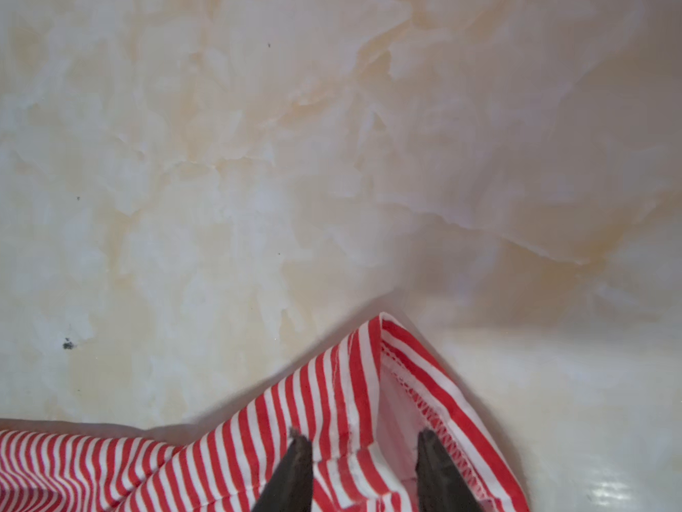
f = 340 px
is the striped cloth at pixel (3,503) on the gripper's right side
No.
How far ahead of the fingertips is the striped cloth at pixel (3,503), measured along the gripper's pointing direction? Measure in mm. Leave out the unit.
68
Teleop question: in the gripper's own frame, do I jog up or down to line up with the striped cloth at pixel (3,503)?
down
